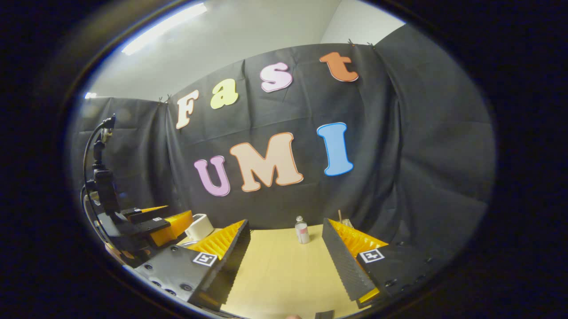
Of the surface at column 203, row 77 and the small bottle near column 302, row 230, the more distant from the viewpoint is the surface at column 203, row 77.
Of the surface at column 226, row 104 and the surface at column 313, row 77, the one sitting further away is the surface at column 226, row 104.
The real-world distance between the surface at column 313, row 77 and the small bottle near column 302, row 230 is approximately 93 centimeters.
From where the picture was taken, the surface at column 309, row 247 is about 60 centimeters away.
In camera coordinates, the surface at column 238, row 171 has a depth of 82 centimeters.
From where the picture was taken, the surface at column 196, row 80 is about 79 centimeters away.
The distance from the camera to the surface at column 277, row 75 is 70 centimeters.
